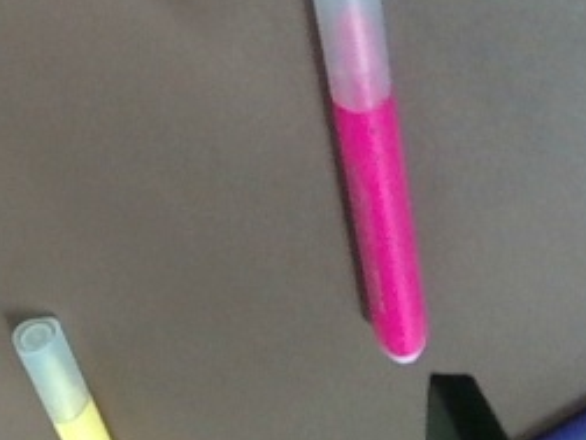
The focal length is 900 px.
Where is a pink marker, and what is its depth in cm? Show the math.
Pixel: (370, 161)
Endpoints: (341, 163), (403, 154)
Apparent size = sqrt((403 - 341)^2 + (163 - 154)^2) = 63 px
True size ≈ 1.6 cm
Depth = focal length * true size / apparent size = 900 * 1.6 / 63 = 22.9 cm
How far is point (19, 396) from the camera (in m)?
0.302
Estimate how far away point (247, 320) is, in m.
0.277
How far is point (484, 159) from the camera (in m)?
0.239
